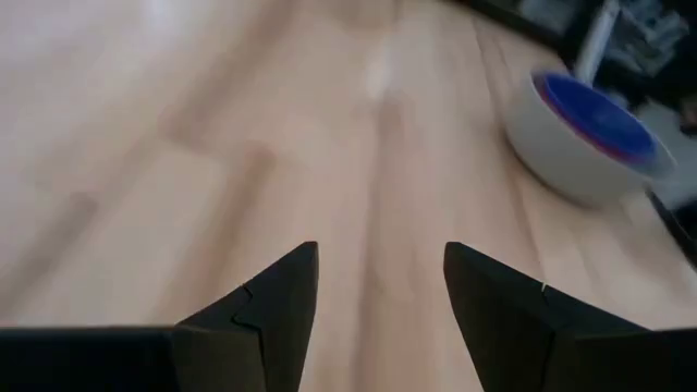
Would lining up on the dark blue bowl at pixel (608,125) mean heading right? Write 1 for yes and 0 for no.
Answer:
1
Tell me how much farther the gripper must advance to line up with the dark blue bowl. Answer in a sentence.
Answer:
The forward offset of the dark blue bowl from the gripper's fingertips along the tool axis is 27.9 centimeters.
